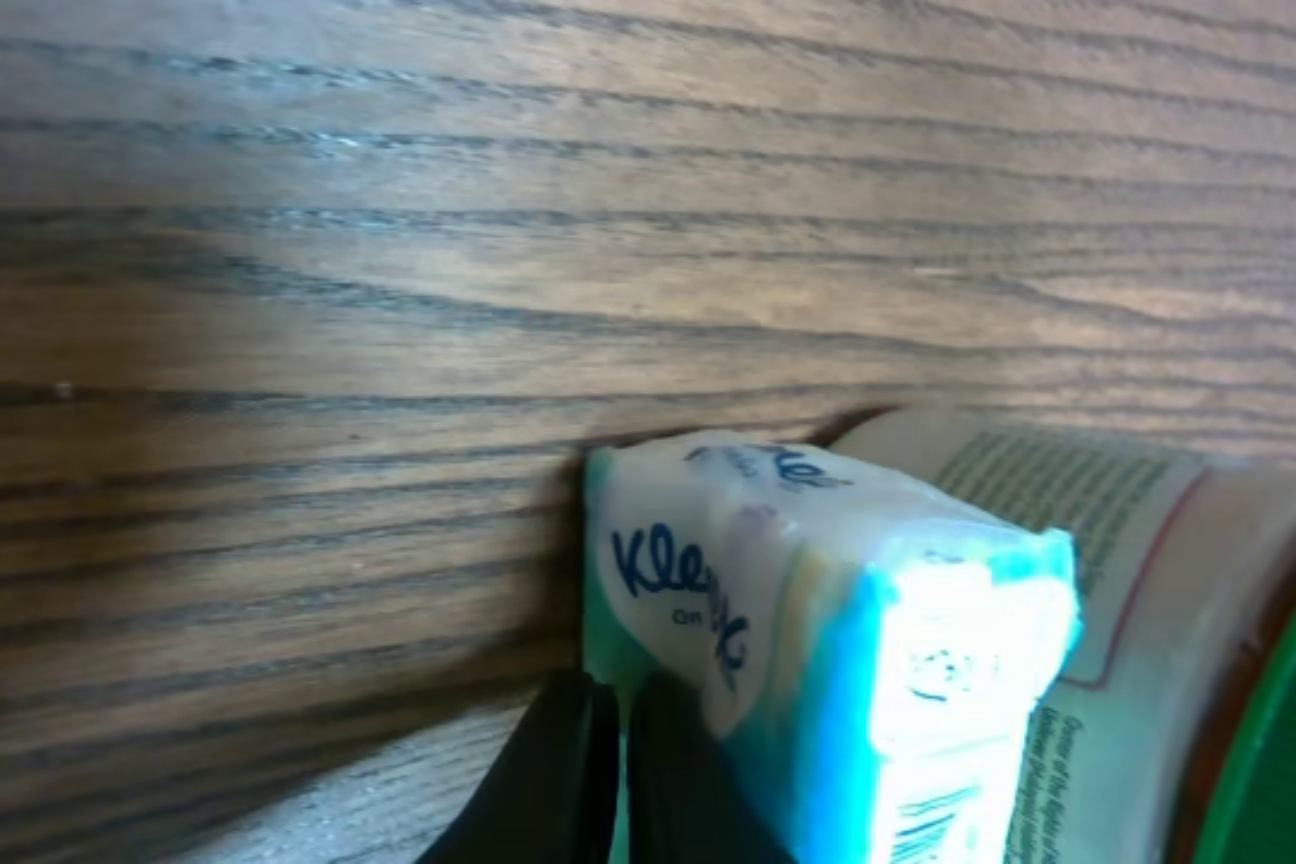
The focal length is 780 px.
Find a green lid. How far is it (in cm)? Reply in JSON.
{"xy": [1292, 805], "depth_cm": 6.3}
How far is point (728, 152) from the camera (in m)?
0.105
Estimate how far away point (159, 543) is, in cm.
7.8
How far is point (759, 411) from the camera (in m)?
0.117
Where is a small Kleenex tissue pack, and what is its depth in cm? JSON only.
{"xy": [843, 601], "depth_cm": 6.7}
